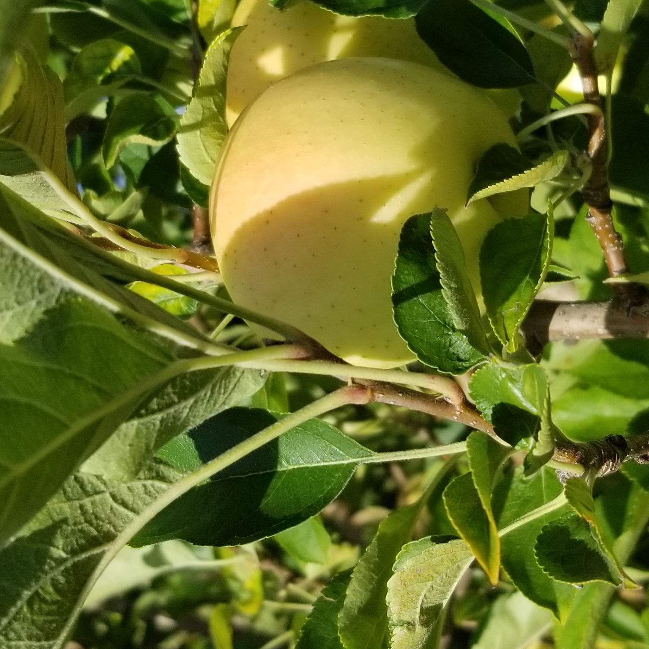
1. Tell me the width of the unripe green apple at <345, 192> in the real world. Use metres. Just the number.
0.068
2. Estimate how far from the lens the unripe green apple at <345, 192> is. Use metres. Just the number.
0.331
